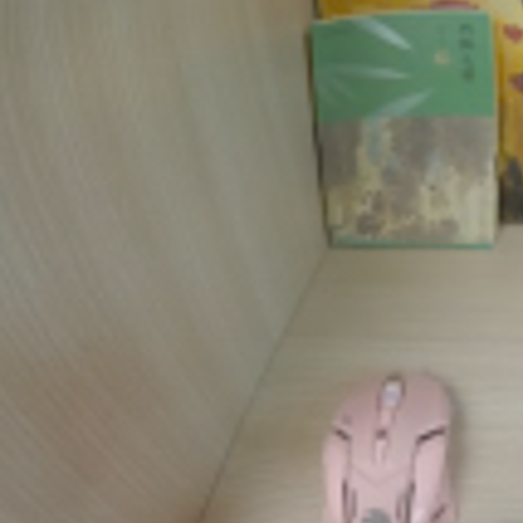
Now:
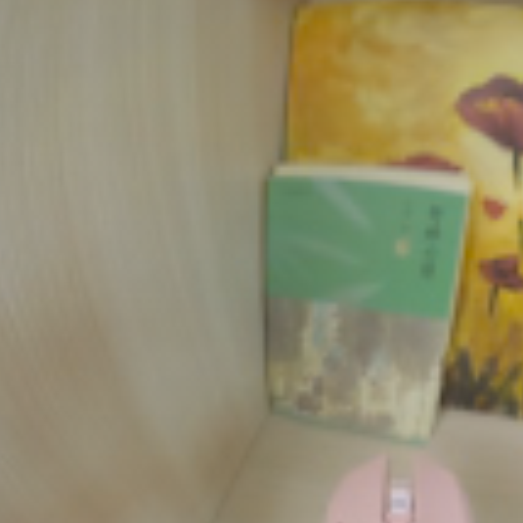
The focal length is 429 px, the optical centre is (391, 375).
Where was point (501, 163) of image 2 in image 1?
[511, 0]
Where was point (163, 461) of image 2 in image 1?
[231, 237]
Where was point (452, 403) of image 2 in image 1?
[509, 213]
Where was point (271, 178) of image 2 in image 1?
[312, 29]
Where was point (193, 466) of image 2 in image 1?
[259, 260]
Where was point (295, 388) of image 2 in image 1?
[354, 211]
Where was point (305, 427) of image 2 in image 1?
[367, 252]
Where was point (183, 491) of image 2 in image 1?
[250, 283]
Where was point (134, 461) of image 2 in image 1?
[202, 220]
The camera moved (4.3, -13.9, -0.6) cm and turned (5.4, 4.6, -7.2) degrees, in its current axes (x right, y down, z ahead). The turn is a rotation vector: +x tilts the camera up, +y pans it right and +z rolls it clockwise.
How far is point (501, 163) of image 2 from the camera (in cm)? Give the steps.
In image 1: (511, 0)
Lens distortion: too large to triangulate
Estimated depth: about 31.7 cm
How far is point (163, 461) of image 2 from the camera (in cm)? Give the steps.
In image 1: (231, 237)
Lens distortion: too large to triangulate
Estimated depth: about 26.1 cm
